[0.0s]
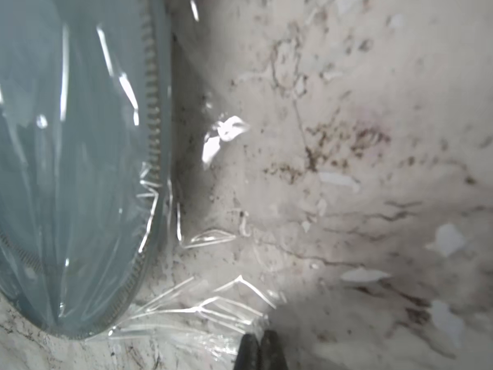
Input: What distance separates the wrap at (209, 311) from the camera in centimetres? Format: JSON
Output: {"estimate_cm": 10.9}
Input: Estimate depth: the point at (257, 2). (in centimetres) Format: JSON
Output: {"estimate_cm": 7.7}
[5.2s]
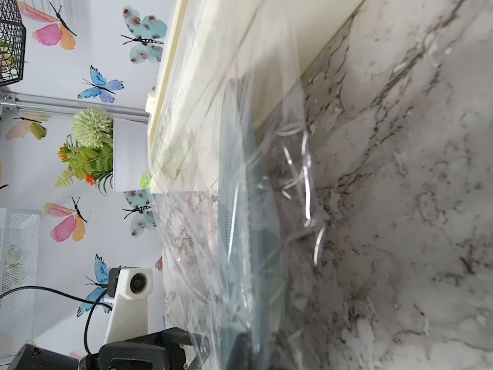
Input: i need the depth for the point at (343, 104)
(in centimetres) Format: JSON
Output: {"estimate_cm": 16.3}
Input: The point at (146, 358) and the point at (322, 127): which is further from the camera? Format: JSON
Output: {"estimate": "point at (146, 358)"}
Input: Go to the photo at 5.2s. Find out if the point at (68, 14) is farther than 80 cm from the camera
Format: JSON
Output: {"estimate": false}
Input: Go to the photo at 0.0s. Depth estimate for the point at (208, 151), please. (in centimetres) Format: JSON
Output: {"estimate_cm": 9.4}
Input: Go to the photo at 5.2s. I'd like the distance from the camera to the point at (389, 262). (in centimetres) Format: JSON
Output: {"estimate_cm": 13.4}
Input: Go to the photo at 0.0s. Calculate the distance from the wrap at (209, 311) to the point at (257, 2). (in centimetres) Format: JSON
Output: {"estimate_cm": 10.0}
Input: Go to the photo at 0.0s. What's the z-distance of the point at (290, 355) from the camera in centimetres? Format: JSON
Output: {"estimate_cm": 9.3}
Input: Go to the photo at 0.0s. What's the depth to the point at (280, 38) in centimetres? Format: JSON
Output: {"estimate_cm": 7.6}
